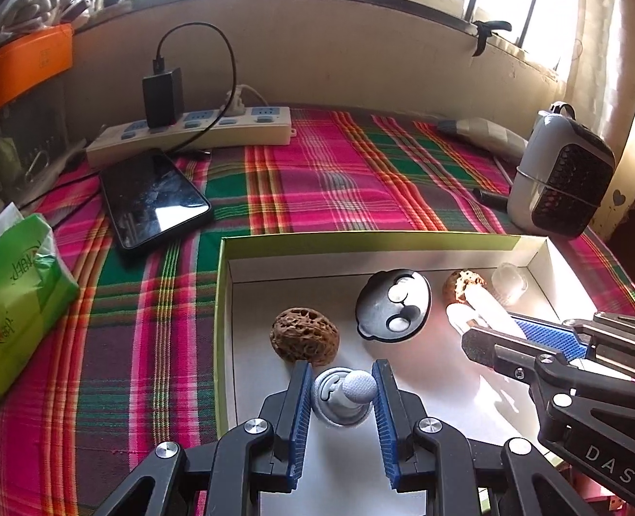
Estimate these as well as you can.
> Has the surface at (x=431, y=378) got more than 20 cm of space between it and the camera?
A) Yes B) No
B)
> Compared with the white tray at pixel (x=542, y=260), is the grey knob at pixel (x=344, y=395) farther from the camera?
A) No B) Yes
A)
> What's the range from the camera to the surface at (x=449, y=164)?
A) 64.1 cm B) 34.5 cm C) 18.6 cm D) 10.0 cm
B)
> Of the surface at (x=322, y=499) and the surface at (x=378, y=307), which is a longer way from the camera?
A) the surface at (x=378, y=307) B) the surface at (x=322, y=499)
A)
